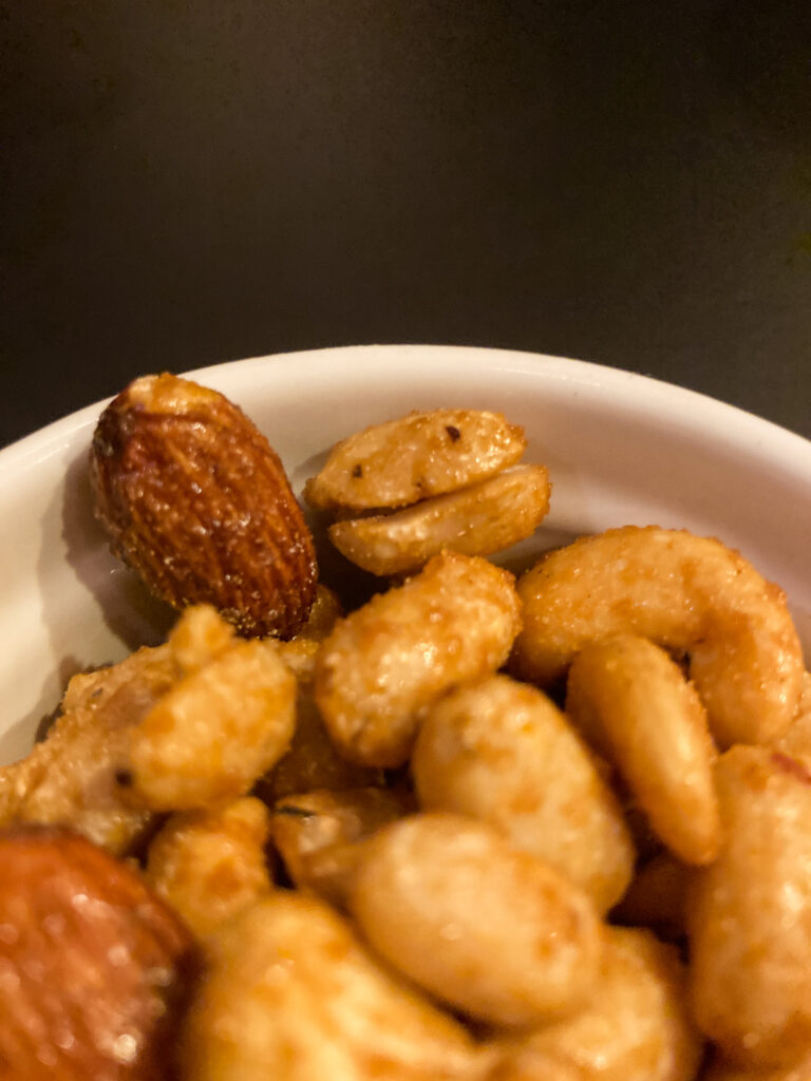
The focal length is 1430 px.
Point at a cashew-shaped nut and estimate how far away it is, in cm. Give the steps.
Location: (670, 617)
Opposite edges: (529, 571), (802, 668)
Size in the image = √((802 - 529)² + (668 - 571)²) = 290 px
True size ≈ 2.4 cm
Depth = focal length × true size / size in the image = 1430 × 2.4 / 290 = 11.8 cm
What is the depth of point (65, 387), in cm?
15.3
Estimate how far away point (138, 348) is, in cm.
15.7
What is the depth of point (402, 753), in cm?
11.0
